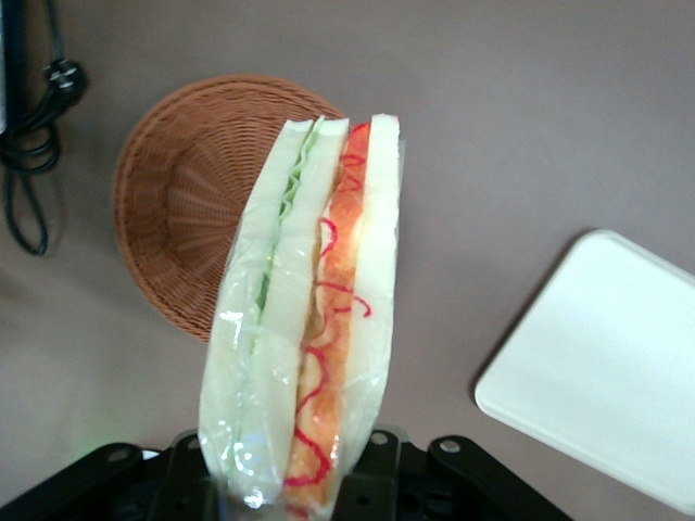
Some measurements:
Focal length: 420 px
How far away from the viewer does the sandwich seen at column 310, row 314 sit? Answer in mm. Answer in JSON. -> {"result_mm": 119}
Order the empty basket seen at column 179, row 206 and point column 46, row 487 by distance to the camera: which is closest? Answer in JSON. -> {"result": "point column 46, row 487"}
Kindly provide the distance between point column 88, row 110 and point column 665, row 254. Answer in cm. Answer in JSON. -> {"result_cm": 66.8}
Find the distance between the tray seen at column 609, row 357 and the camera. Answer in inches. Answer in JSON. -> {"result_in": 20.2}
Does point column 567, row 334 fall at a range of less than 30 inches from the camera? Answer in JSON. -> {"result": true}
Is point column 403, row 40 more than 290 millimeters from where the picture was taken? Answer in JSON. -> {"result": true}
